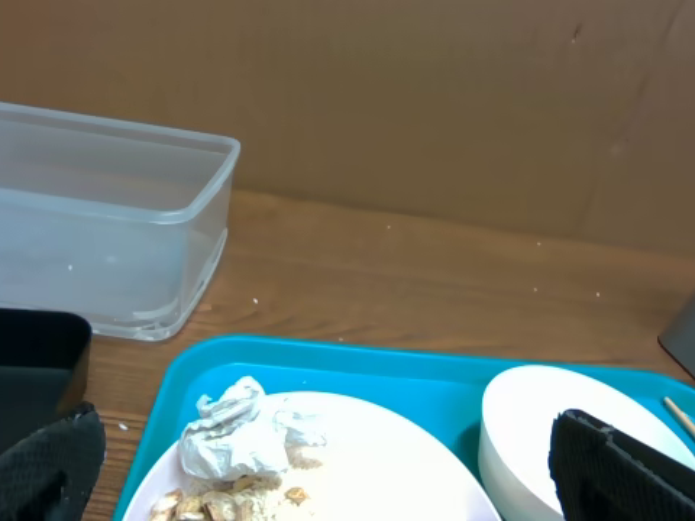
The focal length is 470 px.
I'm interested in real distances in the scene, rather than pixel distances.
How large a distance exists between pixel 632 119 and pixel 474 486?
507 mm

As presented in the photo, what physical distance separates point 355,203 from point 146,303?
0.34m

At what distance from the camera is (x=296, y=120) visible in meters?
0.56

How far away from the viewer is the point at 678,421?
0.36 meters

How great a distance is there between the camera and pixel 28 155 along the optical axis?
45.1cm

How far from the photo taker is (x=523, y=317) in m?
0.46

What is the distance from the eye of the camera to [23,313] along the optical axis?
0.922ft

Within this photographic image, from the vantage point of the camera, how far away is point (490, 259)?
55.3 centimetres

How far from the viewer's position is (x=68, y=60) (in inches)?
20.62

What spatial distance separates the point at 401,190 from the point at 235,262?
256mm

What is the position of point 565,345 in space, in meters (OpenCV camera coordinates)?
(0.196, 0.076, 0.430)

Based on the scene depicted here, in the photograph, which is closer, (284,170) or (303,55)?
(303,55)

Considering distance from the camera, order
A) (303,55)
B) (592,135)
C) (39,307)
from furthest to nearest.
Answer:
(592,135) → (303,55) → (39,307)

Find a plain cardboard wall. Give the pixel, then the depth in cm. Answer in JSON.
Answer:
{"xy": [443, 102], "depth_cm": 55.7}

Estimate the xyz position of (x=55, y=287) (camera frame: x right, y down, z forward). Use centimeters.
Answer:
(-20.6, 1.9, 32.2)

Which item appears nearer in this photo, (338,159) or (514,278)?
(514,278)

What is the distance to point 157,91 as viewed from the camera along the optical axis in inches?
21.43

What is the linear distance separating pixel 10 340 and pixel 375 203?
0.43 meters
